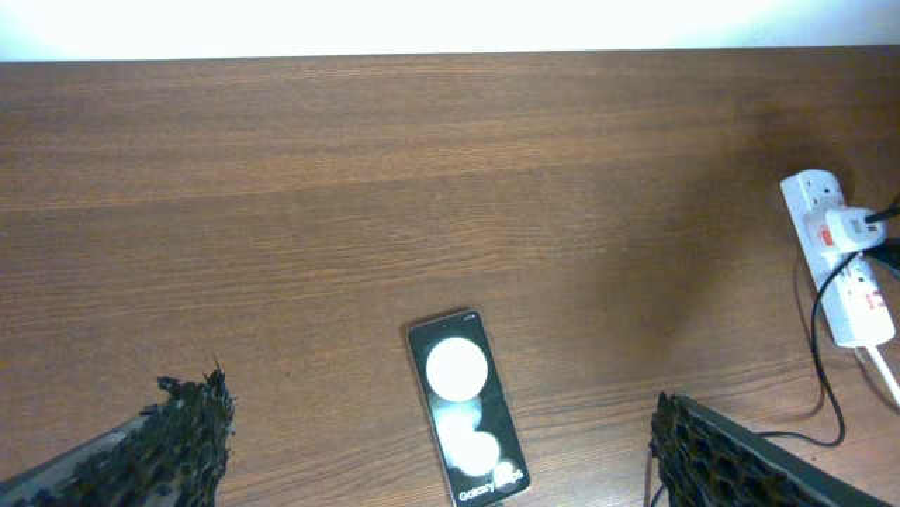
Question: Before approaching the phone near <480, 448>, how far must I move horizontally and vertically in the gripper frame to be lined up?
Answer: Right 2.7cm, down 26.1cm.

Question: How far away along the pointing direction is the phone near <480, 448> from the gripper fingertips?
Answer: 21.8cm.

